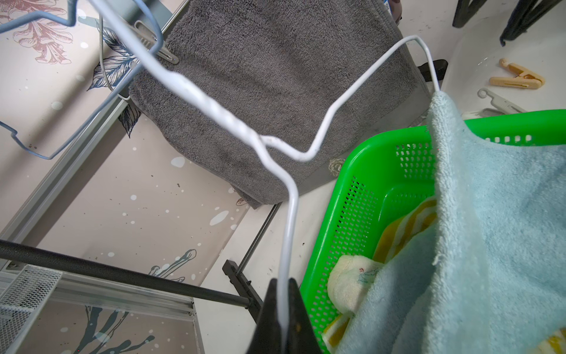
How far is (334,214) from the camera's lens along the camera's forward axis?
0.294 m

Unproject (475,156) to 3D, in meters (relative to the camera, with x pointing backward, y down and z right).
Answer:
(-0.202, -0.016, 0.198)

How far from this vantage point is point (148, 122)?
496 mm

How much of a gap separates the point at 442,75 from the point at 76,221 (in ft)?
2.788

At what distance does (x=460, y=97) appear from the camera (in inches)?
13.48

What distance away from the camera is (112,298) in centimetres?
50.1

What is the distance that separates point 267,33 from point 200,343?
0.655 meters

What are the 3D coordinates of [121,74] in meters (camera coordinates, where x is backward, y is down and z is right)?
(-0.455, -0.211, -0.367)

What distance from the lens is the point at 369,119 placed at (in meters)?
0.353

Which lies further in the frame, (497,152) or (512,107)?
(512,107)

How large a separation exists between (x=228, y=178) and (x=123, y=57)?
358 millimetres

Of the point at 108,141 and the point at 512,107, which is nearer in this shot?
the point at 512,107

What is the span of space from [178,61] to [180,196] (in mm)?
373

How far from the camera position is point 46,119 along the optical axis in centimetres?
40.6

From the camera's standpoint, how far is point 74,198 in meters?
0.451

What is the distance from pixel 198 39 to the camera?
276mm

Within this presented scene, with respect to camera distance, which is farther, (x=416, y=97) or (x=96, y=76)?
(x=96, y=76)

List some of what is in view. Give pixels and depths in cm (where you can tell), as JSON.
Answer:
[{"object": "blue towel", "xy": [490, 214], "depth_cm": 19.2}, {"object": "tan tray pin", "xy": [518, 80]}, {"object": "green basket", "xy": [377, 139], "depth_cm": 31.1}]
